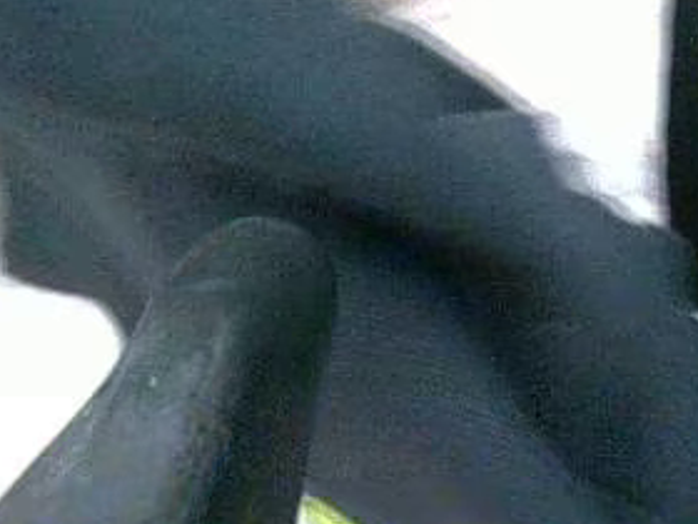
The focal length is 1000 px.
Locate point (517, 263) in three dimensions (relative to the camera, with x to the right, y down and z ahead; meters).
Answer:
(0.018, 0.000, 0.108)

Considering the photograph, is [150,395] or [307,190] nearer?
[150,395]

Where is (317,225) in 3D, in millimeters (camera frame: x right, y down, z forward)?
(-3, -4, 108)

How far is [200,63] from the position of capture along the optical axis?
0.329 feet

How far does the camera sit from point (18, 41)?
0.331 feet

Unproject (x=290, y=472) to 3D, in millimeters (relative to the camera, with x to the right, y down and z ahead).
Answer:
(-4, 16, 76)

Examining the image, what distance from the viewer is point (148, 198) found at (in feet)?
0.374

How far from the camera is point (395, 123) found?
0.102 meters

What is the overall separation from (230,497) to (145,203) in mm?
57

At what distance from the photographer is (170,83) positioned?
0.100 meters

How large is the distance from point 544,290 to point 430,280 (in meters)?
0.013

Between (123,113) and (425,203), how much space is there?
0.031m

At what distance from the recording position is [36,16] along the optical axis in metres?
0.101

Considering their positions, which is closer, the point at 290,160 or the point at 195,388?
the point at 195,388

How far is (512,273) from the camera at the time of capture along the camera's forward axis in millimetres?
108

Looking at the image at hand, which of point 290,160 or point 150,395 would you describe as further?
point 290,160

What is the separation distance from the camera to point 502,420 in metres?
0.113

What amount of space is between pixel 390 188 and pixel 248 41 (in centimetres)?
2.0

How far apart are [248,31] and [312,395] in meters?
0.038

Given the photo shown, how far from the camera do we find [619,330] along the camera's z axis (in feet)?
0.370

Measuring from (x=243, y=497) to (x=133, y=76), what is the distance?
50 mm
